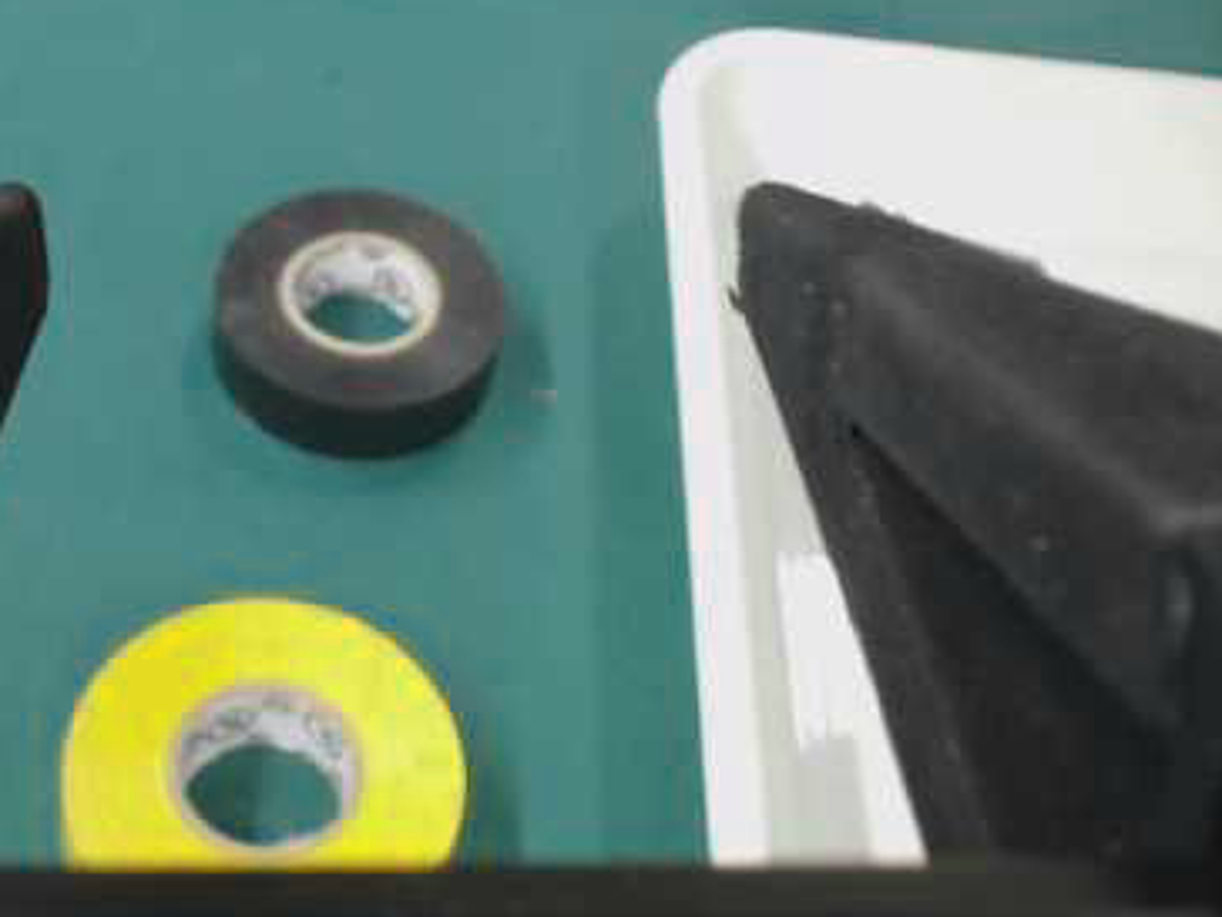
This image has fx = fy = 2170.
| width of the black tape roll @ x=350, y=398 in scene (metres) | 0.06 |
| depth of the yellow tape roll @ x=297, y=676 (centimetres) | 41 |
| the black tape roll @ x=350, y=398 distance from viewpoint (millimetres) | 457 |
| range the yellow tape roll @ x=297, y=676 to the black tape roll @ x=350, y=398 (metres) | 0.07 |
